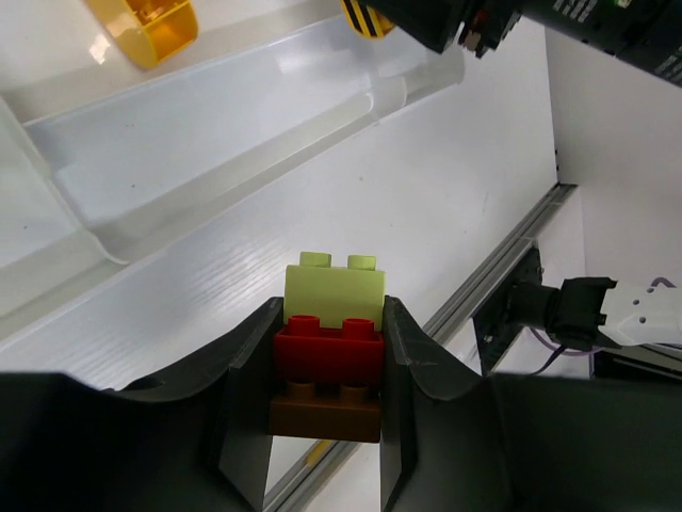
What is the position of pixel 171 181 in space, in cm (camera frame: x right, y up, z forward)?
(-10.7, 4.9, 26.3)

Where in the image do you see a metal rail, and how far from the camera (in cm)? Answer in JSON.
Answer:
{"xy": [501, 261], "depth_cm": 59.5}

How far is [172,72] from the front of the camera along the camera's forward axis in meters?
0.252

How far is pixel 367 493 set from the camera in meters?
0.448

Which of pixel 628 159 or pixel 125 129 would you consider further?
pixel 628 159

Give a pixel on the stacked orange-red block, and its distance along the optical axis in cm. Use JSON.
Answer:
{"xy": [328, 368], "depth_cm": 11.9}

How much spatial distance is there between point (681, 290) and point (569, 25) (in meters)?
0.367

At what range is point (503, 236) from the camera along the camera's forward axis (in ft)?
1.940

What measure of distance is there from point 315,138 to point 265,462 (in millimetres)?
266

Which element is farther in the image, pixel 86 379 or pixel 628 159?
pixel 628 159

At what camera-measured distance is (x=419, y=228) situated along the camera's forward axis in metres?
0.452

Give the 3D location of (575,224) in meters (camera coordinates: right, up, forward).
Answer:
(0.427, 0.064, 0.756)

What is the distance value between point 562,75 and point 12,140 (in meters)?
0.726

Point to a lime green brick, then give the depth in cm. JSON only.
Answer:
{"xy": [333, 293], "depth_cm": 13.5}

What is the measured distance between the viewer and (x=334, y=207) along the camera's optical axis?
364 mm

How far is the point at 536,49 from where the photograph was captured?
1.905 ft

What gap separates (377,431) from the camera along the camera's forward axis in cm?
11.8

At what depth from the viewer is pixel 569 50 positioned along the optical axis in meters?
0.636

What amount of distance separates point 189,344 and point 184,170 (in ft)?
0.388

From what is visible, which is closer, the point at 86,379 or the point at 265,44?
the point at 86,379
